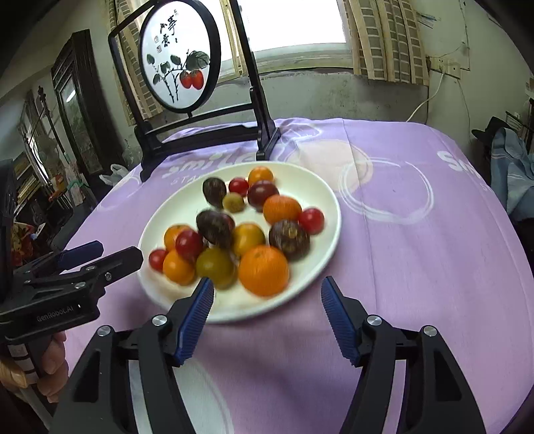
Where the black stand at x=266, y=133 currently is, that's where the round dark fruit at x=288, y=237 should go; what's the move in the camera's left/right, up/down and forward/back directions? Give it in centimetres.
2.4 left / 19.8 up / 18.5 forward
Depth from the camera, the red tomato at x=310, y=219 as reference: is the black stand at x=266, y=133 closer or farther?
farther
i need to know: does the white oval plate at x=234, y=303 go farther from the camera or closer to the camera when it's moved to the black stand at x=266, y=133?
farther
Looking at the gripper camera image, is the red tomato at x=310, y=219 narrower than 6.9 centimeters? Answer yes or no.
yes
